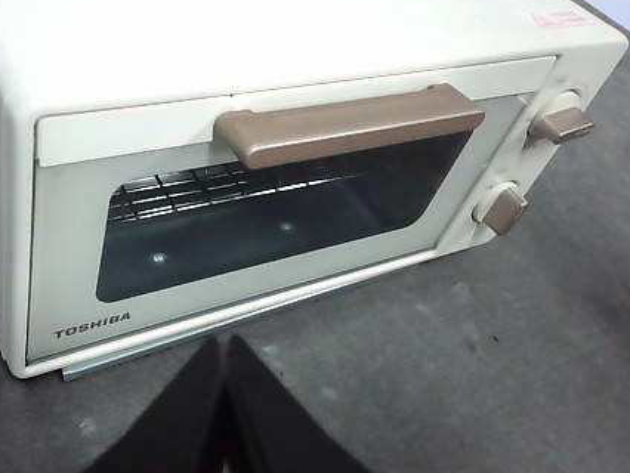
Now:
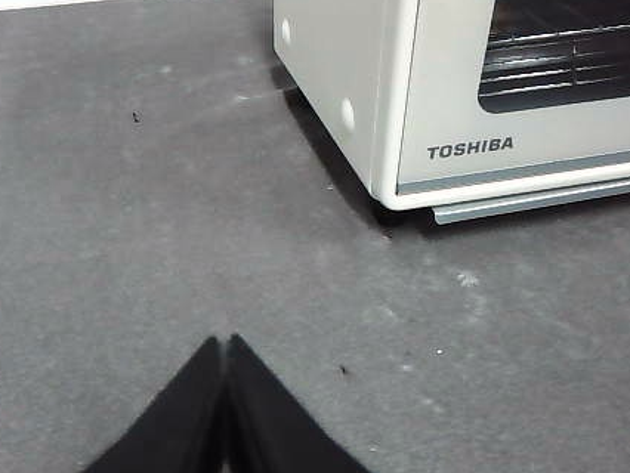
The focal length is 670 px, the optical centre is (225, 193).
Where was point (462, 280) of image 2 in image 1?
[82, 429]
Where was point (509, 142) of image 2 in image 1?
[127, 315]
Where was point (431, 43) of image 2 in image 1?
[46, 274]
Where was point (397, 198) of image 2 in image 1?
[26, 369]
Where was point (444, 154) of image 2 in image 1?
[70, 333]
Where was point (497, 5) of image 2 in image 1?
[105, 243]
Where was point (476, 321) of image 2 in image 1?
out of view
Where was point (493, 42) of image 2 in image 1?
[104, 264]
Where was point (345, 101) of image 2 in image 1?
out of view
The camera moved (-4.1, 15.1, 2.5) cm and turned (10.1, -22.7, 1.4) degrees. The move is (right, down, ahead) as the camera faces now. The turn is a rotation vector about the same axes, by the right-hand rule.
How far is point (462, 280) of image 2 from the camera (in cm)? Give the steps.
Same point in image 1: (82, 429)
Lens distortion: small
Corrected for the turn = (82, 429) rotated by (-10.1, 22.7, -1.4) degrees = (359, 573)
Parallax in y = 573 - 280 = 293 px
Pixels from centre = 573 - 193 = 380 px
Depth = (focal length · move down - pixels from centre · move ahead) / parallax = (670 · 15.1 - 380 · 2.5) / 293 = (10117 - 950) / 293 = 9167 / 293 = 31.3 cm
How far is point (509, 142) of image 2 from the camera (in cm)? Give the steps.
Same point in image 1: (127, 315)
Lens distortion: small
Corrected for the turn = (127, 315) rotated by (-10.1, 22.7, -1.4) degrees = (404, 448)
Parallax in y = 448 - 142 = 306 px
Pixels from centre = 448 - 193 = 255 px
Depth = (focal length · move down - pixels from centre · move ahead) / parallax = (670 · 15.1 - 255 · 2.5) / 306 = (10117 - 637.5) / 306 = 9479.5 / 306 = 31.0 cm
